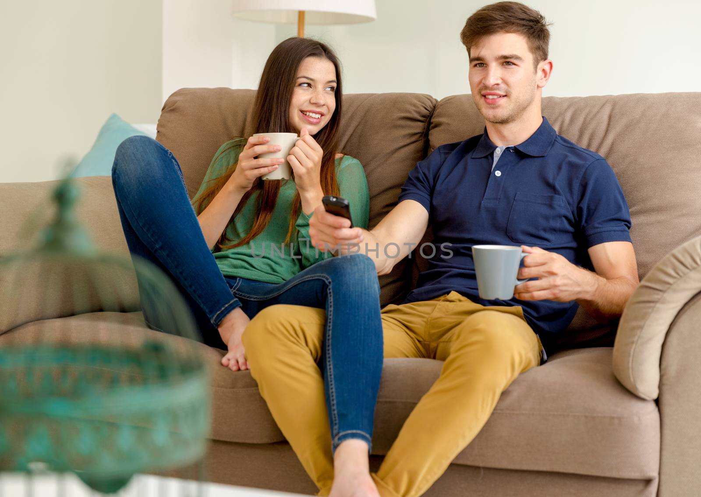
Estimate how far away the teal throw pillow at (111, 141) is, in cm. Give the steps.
Edge pixels: (119, 116), (77, 177)
True span ≈ 22.4 cm
Span in pixels = √((119 − 77)² + (177 − 116)²) = 74 px
Focal length ≈ 710 px
Depth = focal length × true span ÷ span in pixels = 710 × 22.4 ÷ 74 = 214.9 cm
